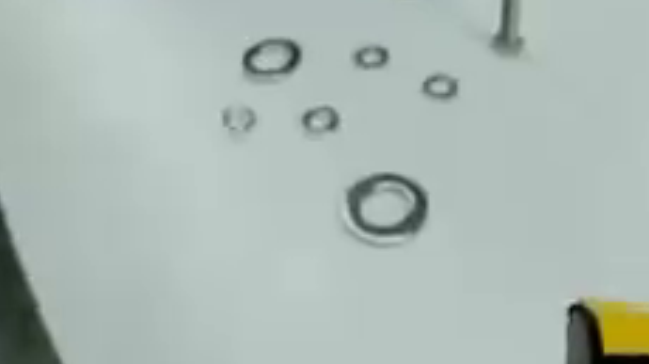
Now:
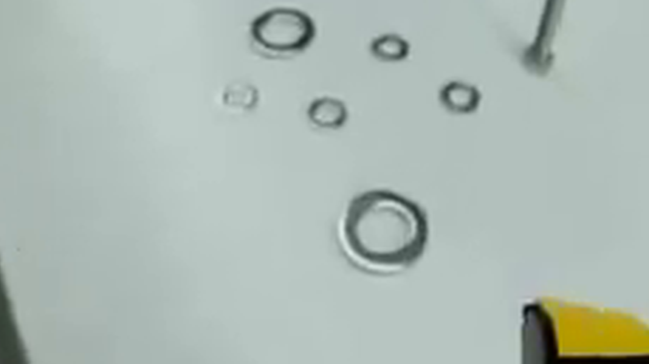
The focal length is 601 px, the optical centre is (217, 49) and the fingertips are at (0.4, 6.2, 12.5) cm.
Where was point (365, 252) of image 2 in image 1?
[369, 227]
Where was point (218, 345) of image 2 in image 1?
[241, 334]
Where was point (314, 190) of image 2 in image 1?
[314, 187]
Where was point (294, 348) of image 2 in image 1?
[314, 325]
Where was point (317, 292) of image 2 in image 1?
[325, 275]
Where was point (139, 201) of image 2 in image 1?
[156, 223]
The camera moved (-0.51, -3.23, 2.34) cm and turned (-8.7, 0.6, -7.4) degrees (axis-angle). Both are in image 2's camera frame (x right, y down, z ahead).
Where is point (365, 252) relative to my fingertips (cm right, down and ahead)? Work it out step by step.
Same point in image 1: (369, 227)
Lens distortion: large, but it mostly cancels out here
With the camera's turn undone = (369, 227) rotated by (8.7, -0.6, 7.4) degrees = (340, 148)
Parallax in y = 148 - 252 = -104 px
Pixels from centre = 148 - 49 = 99 px
Depth = (focal length × move down - pixels from centre × move ahead) / parallax = (601 × (-3.23) - 99 × 2.34) / (-104) = (-1941.23 - 231.66) / (-104) = -2172.89 / (-104) = 20.9 cm
Right of the camera ≈ 5.4 cm
Down from the camera ≈ 7.5 cm
From the fingertips = (right, down, depth) - fingertips = (5.4, 7.5, 20.9) - (0.4, 6.2, 12.5) = (5.0, 1.3, 8.4) cm
Is that point where the fingertips would close? no
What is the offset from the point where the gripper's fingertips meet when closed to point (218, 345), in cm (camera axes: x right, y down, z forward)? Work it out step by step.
Same point in image 1: (241, 334)
Lens distortion: large, but it mostly cancels out here
With the camera's turn undone = (241, 334) rotated by (8.7, -0.6, 7.4) degrees = (204, 229)
Parallax in y = 229 - 345 = -116 px
Pixels from centre = 229 - 49 = 180 px
Depth = (focal length × move down - pixels from centre × move ahead) / parallax = (601 × (-3.23) - 180 × 2.34) / (-116) = (-1941.23 - 421.2) / (-116) = -2362.43 / (-116) = 20.4 cm
Right of the camera ≈ 0.0 cm
Down from the camera ≈ 11.0 cm
From the fingertips = (right, down, depth) - fingertips = (0.0, 11.0, 20.4) - (0.4, 6.2, 12.5) = (-0.4, 4.8, 7.9) cm
Is that point where the fingertips would close? no
